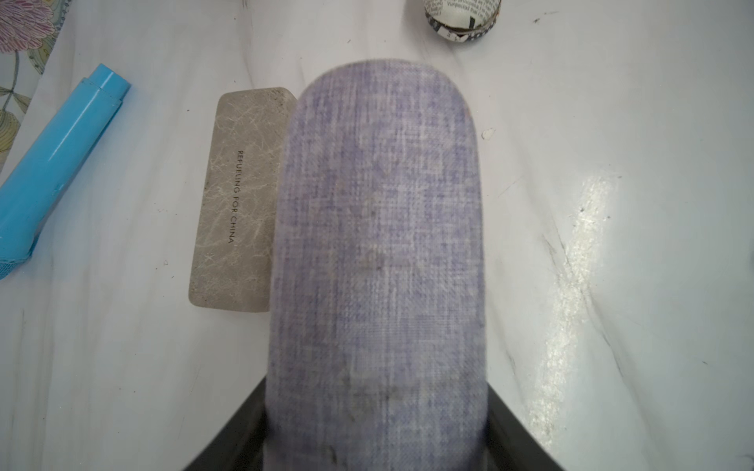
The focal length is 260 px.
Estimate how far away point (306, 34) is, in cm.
24.8
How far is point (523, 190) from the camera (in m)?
0.19
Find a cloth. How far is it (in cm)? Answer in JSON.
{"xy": [375, 399], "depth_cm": 6.4}
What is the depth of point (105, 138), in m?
0.28
